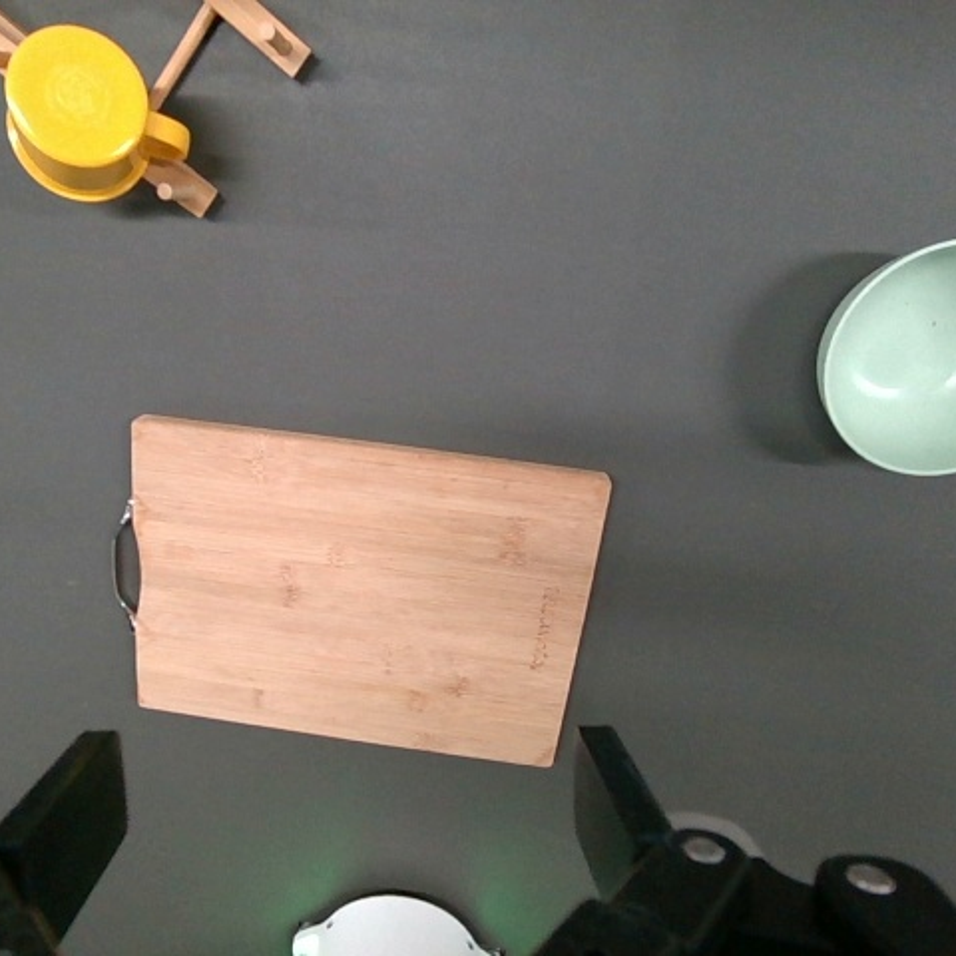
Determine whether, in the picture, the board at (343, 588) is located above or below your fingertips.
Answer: above
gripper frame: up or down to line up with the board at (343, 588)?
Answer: down
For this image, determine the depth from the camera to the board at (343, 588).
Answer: 560 millimeters
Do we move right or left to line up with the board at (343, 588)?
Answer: left
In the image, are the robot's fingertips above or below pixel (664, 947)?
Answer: above
